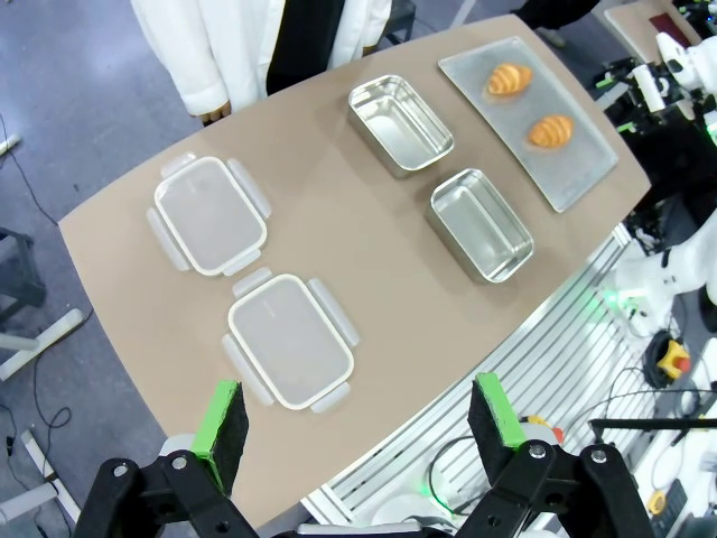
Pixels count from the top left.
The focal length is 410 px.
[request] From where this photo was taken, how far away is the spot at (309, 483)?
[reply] It's 54.9cm away.
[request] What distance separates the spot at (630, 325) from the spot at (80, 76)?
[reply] Roughly 245.6cm in a straight line.
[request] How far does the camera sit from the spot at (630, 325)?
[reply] I'd say 86.0cm.
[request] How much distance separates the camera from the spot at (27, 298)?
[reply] It's roughly 118.6cm from the lens.
